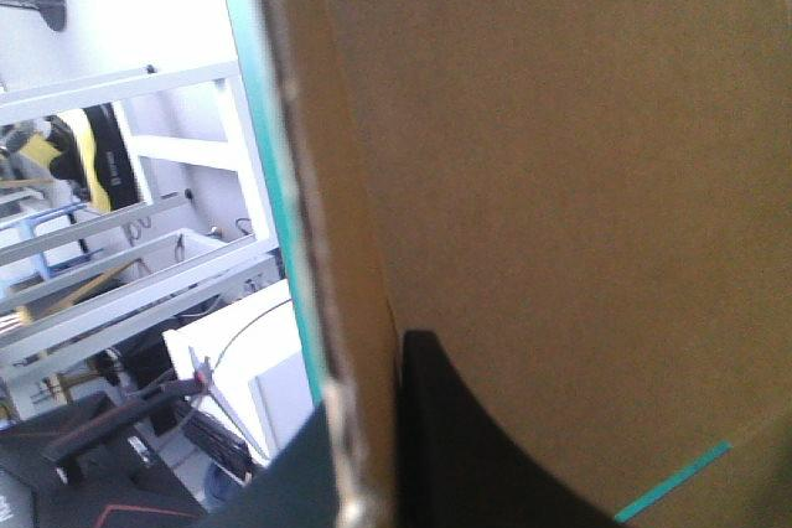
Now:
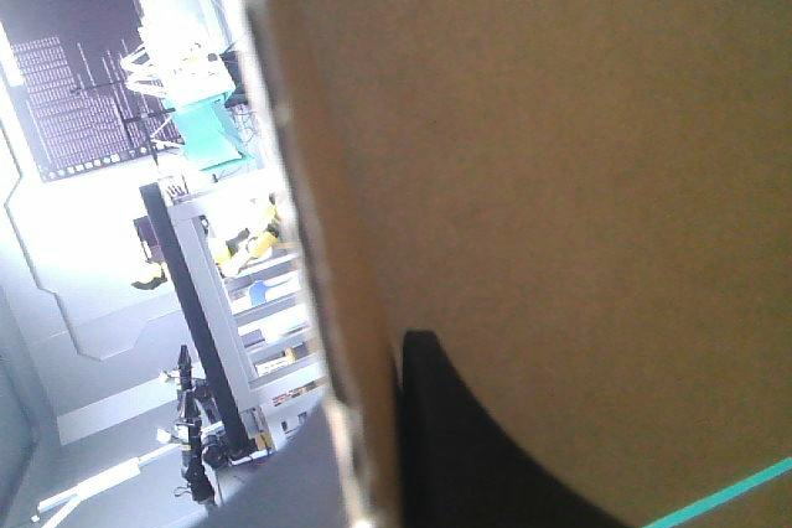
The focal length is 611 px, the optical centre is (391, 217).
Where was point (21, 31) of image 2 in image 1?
out of view
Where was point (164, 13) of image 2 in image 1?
out of view
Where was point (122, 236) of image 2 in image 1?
out of view
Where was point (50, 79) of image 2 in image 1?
out of view
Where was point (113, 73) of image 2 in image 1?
out of view
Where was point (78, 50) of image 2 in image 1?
out of view
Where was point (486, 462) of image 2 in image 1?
on the gripper
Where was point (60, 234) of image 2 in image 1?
out of view
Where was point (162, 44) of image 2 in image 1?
out of view
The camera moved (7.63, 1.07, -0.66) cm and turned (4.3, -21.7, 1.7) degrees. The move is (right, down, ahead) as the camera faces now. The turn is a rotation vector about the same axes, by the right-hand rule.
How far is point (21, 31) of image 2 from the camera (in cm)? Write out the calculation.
Match in image 1: out of view, so can't triangulate
Estimated depth ~ 377.0 cm
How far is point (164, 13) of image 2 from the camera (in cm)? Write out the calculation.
Match in image 1: out of view, so can't triangulate
Estimated depth ~ 376.8 cm
